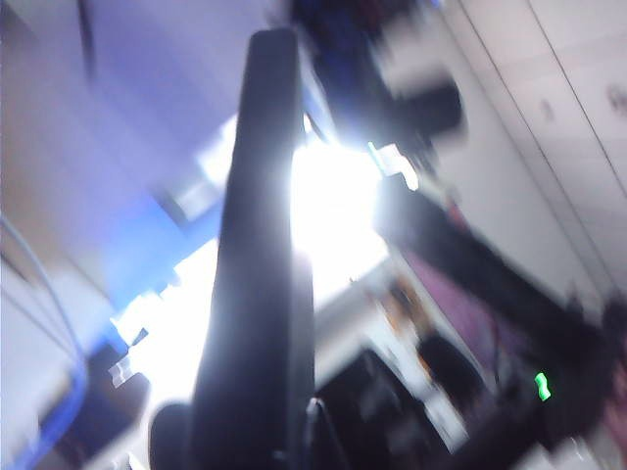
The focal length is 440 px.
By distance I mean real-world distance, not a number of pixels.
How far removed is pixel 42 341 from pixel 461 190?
3.369 metres

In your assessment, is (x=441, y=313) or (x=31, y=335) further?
(x=441, y=313)

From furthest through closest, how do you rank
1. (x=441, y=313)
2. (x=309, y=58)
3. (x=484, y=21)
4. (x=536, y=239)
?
(x=536, y=239), (x=441, y=313), (x=484, y=21), (x=309, y=58)

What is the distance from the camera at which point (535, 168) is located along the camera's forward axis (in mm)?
3532

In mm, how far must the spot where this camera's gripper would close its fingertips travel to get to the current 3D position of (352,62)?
327

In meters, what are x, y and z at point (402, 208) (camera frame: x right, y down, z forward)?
(0.070, -0.025, 0.389)

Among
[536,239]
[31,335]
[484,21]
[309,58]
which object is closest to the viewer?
[309,58]

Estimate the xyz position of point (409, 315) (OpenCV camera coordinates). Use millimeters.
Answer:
(647, 591, 3299)

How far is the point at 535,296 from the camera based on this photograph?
16.24 inches

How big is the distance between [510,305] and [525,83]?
3.029m

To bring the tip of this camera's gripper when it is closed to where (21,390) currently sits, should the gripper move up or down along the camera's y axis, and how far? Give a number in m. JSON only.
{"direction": "down", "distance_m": 0.099}

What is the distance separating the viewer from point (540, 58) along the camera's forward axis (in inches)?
108.10

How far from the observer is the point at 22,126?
472 millimetres

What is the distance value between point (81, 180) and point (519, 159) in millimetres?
3569

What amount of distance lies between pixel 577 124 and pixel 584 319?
9.775 feet

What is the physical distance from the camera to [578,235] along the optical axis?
3.699 meters

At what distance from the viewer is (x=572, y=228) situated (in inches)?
146.31

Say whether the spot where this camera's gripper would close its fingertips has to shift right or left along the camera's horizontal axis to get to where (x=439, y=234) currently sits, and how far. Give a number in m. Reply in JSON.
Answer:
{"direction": "right", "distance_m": 0.114}

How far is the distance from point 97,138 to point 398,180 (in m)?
0.333

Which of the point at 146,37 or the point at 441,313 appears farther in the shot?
the point at 441,313

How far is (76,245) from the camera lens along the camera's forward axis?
0.506 metres

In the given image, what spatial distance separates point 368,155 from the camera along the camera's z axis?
0.399m

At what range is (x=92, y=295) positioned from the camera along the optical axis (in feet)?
1.979

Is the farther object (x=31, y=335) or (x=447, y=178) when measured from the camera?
(x=447, y=178)

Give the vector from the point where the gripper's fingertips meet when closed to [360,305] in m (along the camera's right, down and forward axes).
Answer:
(0.291, 0.478, 3.180)

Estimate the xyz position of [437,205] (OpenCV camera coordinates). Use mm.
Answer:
(102, -28, 393)

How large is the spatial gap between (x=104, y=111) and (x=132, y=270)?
0.792ft
